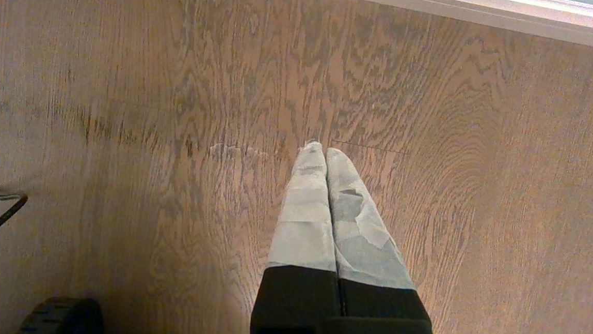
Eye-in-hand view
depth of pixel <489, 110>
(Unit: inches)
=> Pixel <489, 110> sits about 22.0 inches away.
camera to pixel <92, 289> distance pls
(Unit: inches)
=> Somewhere near 22.4 inches.
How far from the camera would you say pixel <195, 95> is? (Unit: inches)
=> It's roughly 21.1 inches from the lens.
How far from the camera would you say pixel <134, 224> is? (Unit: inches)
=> 22.0 inches.
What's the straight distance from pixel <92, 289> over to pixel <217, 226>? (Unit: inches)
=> Just about 9.9 inches.
